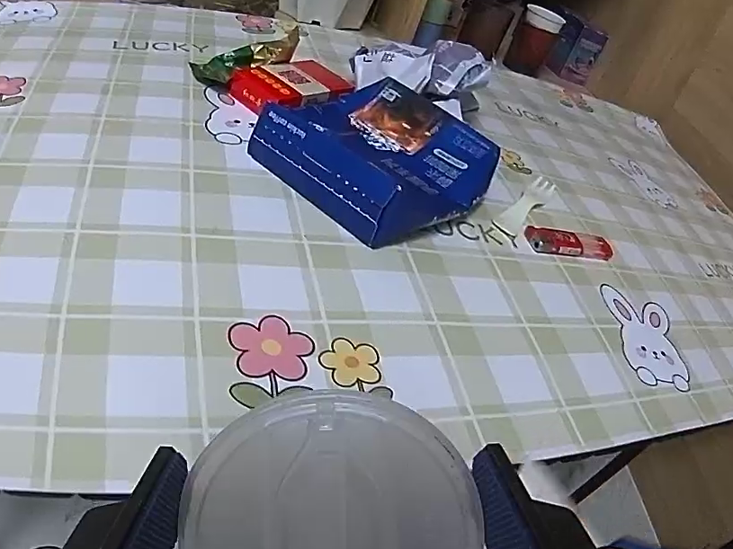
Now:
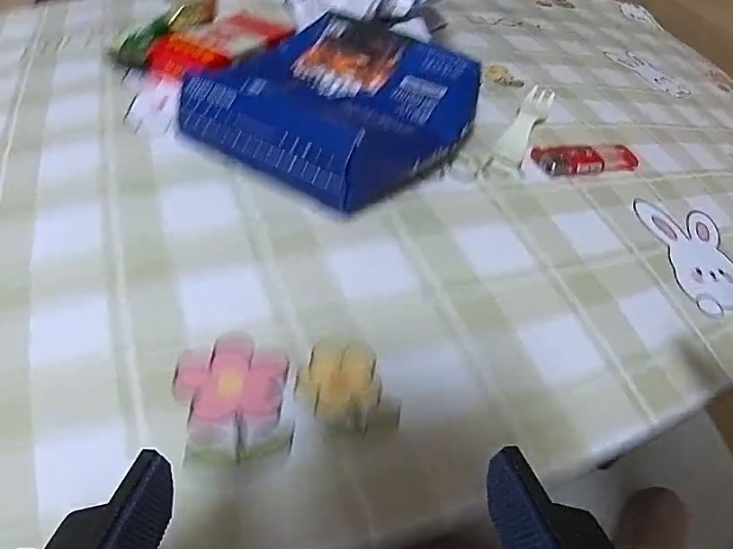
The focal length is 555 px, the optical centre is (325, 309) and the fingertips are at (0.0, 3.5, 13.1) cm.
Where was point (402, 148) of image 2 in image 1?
[426, 205]
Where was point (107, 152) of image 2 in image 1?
[188, 151]
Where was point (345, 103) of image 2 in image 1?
[387, 158]
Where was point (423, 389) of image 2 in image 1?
[411, 385]
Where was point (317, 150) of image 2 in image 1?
[360, 193]
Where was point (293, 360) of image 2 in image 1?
[318, 345]
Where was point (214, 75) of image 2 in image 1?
[286, 112]
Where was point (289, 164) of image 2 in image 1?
[336, 198]
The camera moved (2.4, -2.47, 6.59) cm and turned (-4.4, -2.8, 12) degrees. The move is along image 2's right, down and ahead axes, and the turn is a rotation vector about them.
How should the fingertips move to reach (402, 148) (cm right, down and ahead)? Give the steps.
Match in image 1: (426, 205)
Lens distortion: small
Corrected for the turn = (426, 205) rotated by (4.4, 2.8, -12) degrees = (427, 137)
Parallax in x = 427 - 402 = 25 px
Pixels from centre = 427 - 325 = 102 px
Depth = (focal length * move right - pixels from centre * move ahead) / parallax = (555 * 2.4 - 102 * 6.59) / 25 = (1332 - 672.18) / 25 = 659.82 / 25 = 26.4 cm
Right of the camera: about 3.8 cm
Down from the camera: about -7.9 cm
From the fingertips = (right, down, depth) - fingertips = (3.8, -7.9, 26.4) - (0.0, 3.5, 13.1) = (3.8, -11.4, 13.3) cm
Would closing now pinch that exact spot? no
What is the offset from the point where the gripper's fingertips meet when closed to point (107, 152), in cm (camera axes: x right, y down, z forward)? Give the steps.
Match in image 1: (188, 151)
Lens distortion: too large to triangulate
Depth by eye: about 28.7 cm
Right of the camera: about -12.3 cm
Down from the camera: about -8.9 cm
From the fingertips = (right, down, depth) - fingertips = (-12.3, -8.9, 28.7) - (0.0, 3.5, 13.1) = (-12.3, -12.4, 15.6) cm
Would closing now pinch that exact spot? no
